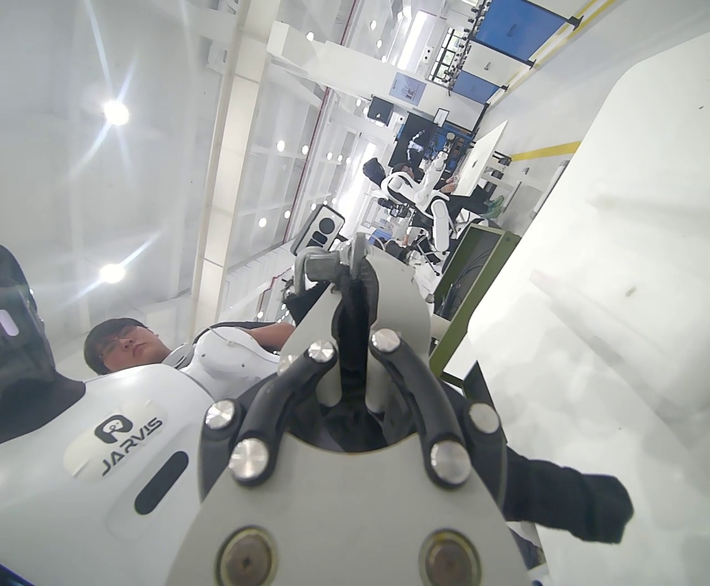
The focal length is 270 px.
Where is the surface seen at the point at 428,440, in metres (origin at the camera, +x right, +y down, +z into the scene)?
(0.018, 0.037, 0.062)

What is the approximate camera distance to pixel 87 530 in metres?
0.206

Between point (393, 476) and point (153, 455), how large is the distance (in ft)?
1.147

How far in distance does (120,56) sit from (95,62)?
279 millimetres

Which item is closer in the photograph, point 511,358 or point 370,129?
point 511,358

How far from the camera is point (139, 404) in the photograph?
0.307 meters

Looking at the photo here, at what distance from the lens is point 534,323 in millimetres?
410

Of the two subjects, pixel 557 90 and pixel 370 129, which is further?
pixel 370 129

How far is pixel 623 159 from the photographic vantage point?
0.366 meters

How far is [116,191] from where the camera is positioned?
3136mm

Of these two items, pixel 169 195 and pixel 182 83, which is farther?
pixel 169 195

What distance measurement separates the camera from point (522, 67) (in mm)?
3631

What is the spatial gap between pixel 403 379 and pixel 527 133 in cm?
375.3

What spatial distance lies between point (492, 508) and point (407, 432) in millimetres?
27

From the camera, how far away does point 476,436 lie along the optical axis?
0.216 ft

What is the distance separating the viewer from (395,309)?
0.102 metres

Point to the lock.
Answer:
(319, 270)

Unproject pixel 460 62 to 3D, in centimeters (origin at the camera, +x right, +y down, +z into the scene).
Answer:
(173.2, -350.9, 407.7)
